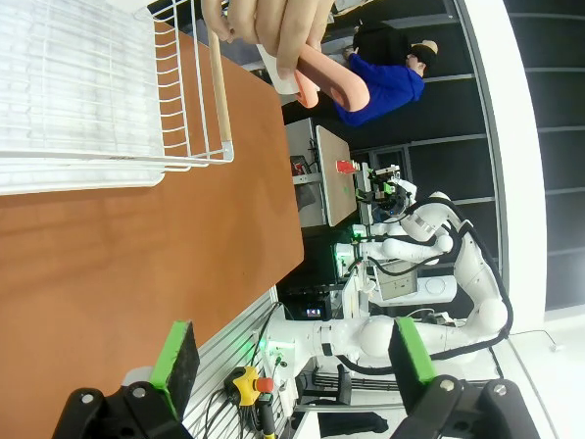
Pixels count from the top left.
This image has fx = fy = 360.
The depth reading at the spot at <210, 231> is 0.66 metres.
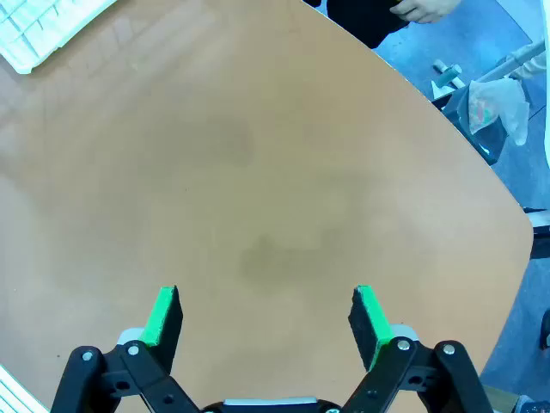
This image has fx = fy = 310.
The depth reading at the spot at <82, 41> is 0.29 metres.
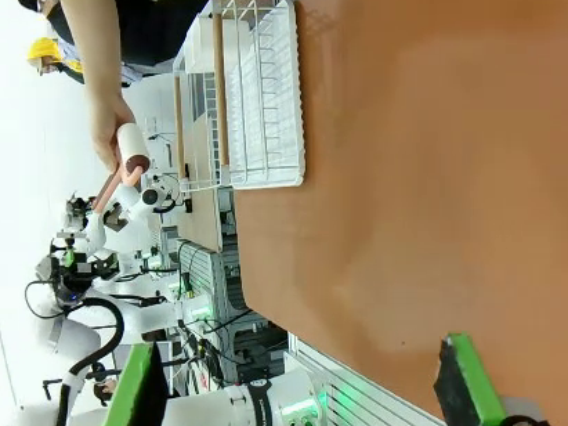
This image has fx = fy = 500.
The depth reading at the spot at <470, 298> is 0.47 metres.
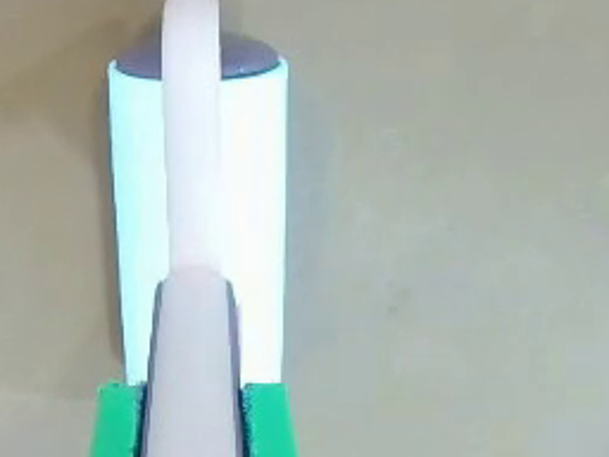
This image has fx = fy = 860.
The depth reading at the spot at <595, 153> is 0.34 metres.
